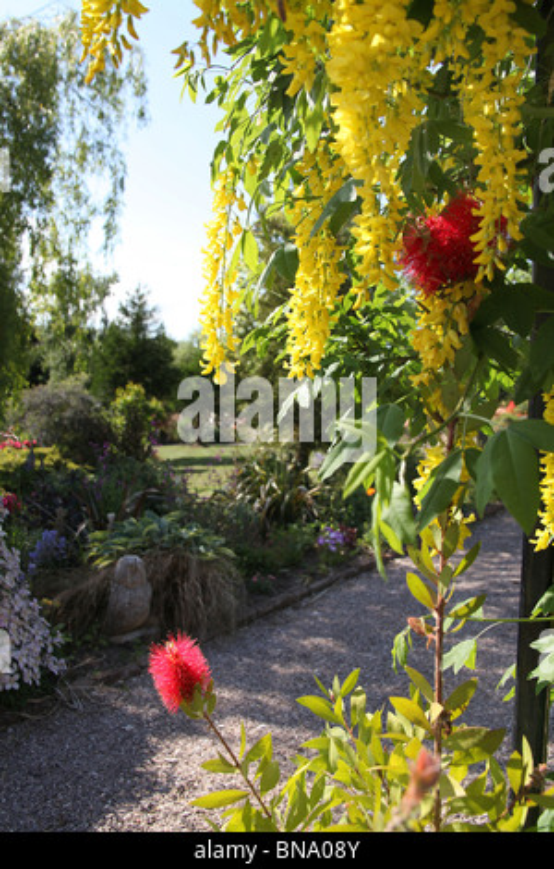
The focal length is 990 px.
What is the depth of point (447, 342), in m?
0.942
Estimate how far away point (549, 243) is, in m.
0.927
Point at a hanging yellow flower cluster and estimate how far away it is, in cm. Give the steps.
Pixel: (314, 263)
Edges: (307, 376), (322, 141)
Apparent size = √((322 − 307)² + (376 − 141)²) = 235 px
True size ≈ 24.0 cm
Depth = focal length × true size / apparent size = 990 × 24.0 / 235 = 101.1 cm
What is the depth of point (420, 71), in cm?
92.5
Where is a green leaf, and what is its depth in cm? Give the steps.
Pixel: (516, 476)
Edges: (505, 429), (530, 533)
Apparent size = √((530 − 505)² + (533 − 429)²) = 107 px
True size ≈ 9.2 cm
Depth = focal length × true size / apparent size = 990 × 9.2 / 107 = 85.1 cm
